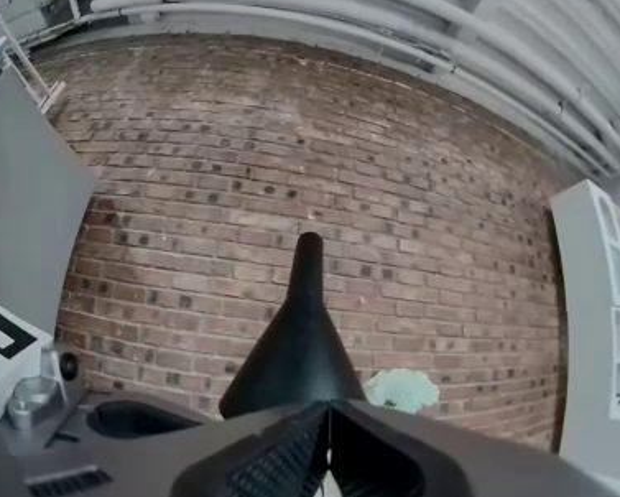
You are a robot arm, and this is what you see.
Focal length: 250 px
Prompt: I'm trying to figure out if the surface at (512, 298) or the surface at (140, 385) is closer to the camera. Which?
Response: surface at (140, 385)

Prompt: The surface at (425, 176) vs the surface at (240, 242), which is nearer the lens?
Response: surface at (240, 242)

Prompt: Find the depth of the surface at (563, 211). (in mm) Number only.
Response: 967

